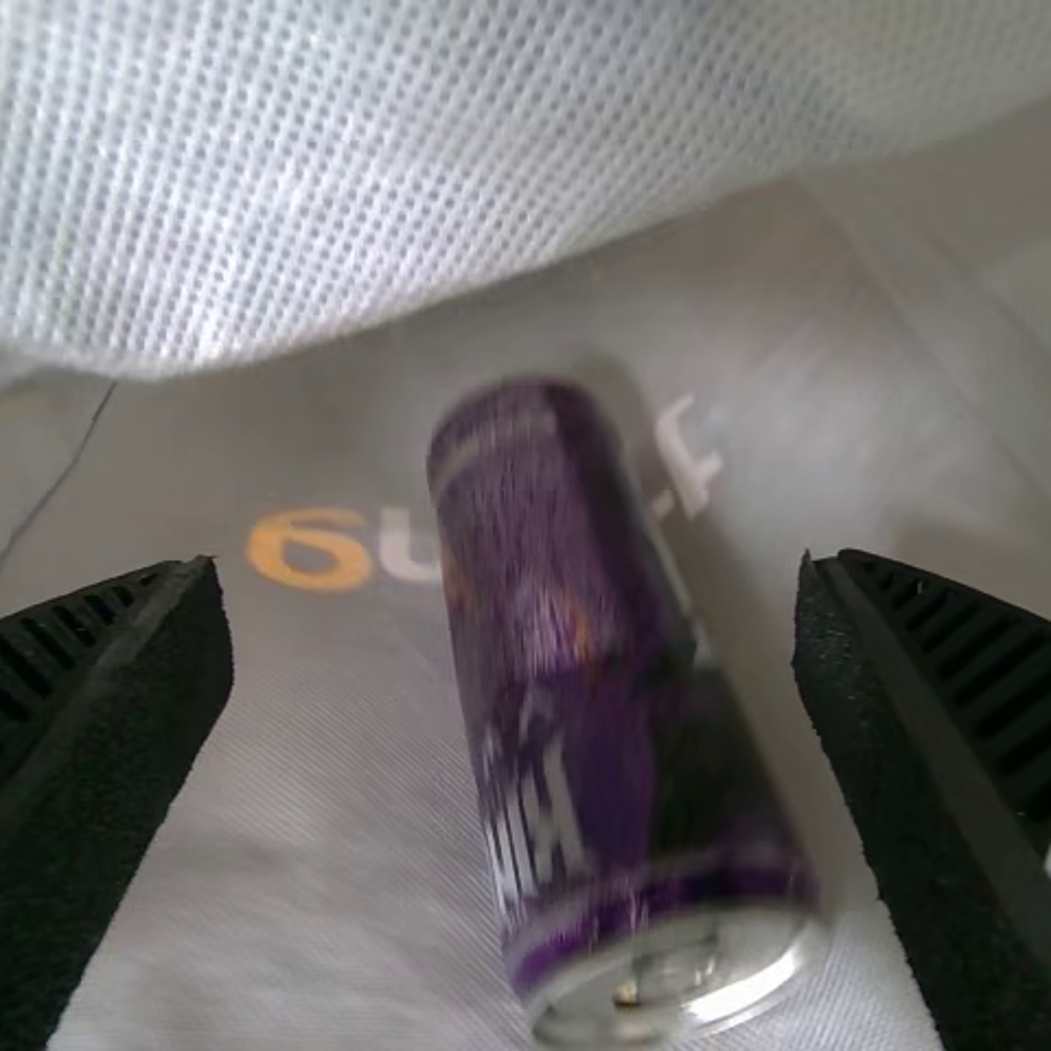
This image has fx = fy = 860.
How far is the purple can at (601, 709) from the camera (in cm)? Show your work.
Actual size ~ 5.2 cm
Opposite edges: (467, 732), (732, 688)
Size in pixels = sqrt((732 - 467)**2 + (732 - 688)**2) = 269 px
Depth = focal length * actual size / size in pixels = 860 * 5.2 / 269 = 16.6 cm
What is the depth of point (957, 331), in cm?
28.1
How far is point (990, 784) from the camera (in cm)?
7.2
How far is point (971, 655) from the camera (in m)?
0.091
